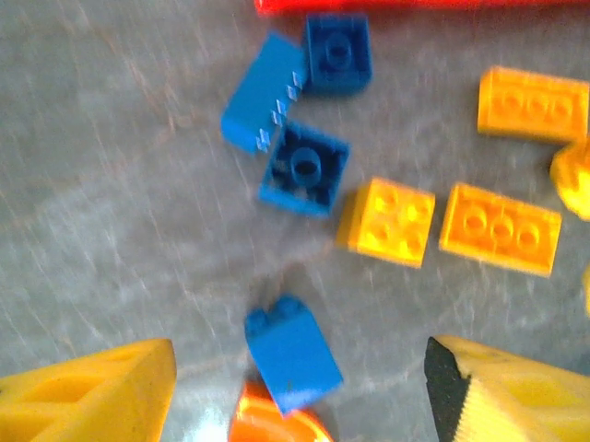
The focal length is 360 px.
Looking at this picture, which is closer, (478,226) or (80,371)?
(80,371)

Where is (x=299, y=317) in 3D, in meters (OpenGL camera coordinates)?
(0.004, -0.042, -0.161)

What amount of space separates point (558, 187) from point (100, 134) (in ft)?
0.859

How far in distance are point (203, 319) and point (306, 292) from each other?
0.055m

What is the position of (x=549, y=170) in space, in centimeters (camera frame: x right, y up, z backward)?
(15.8, 3.1, -21.9)

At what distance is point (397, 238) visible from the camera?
16.2 cm

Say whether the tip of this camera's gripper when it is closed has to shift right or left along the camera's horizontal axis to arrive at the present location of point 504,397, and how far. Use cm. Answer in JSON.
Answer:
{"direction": "right", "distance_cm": 3.6}

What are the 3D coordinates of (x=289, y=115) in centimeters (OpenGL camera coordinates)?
(-0.1, 5.8, -19.7)

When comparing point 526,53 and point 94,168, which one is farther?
point 526,53

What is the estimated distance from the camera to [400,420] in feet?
0.648

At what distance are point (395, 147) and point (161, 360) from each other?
0.544 feet

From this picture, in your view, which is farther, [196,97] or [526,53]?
[526,53]

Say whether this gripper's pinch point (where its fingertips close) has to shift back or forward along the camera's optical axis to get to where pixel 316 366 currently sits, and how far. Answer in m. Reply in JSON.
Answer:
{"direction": "forward", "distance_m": 0.068}

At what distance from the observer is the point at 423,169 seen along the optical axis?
0.207 meters

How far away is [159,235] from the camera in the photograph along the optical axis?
0.604 feet

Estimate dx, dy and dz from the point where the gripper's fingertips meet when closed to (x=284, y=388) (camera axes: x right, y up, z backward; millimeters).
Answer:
(-4, -39, -66)

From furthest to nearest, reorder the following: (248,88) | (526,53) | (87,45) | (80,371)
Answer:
(526,53) > (87,45) > (248,88) > (80,371)

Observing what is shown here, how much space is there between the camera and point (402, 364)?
20.0 cm

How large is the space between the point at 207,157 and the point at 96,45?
0.080 metres

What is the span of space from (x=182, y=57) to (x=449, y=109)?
0.153 metres

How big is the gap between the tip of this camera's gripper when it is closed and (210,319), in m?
0.103

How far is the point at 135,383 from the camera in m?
0.077

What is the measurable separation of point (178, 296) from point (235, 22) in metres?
0.149

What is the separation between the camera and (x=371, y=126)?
8.02 inches

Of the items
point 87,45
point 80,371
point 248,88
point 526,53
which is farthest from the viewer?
point 526,53

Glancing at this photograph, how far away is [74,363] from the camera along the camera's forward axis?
7.7cm

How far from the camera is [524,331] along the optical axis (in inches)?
8.33
